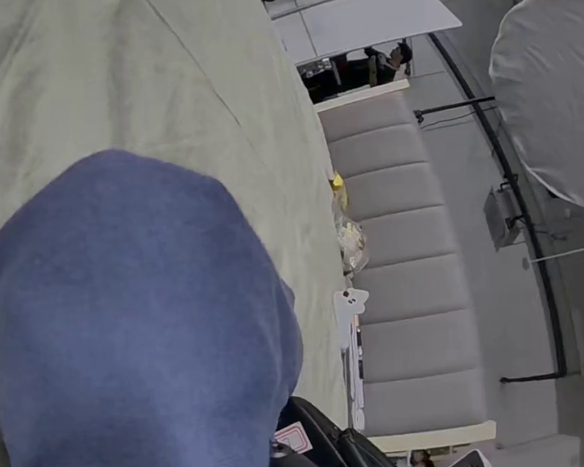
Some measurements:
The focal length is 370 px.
Question: Which of point (x=271, y=192) and point (x=452, y=123) is at the front, depth-wise?
Answer: Point (x=271, y=192).

Question: Which of the two, point (x=481, y=366) or point (x=334, y=160), is further from the camera?
Answer: Point (x=334, y=160).

Question: What is the distance between point (x=334, y=160) and point (x=271, y=192), measured point to point (feet)?
Answer: 3.1 ft.

Question: Which sits further from the lens, point (x=476, y=240) or point (x=337, y=168)?
Answer: Point (x=476, y=240).

Question: How far is point (x=121, y=89) from me, looking through this camera (feet)?
Answer: 0.5 ft.

Question: What distance is there between point (x=481, y=366) and point (x=337, y=168) (feet)?
Answer: 2.5 ft.

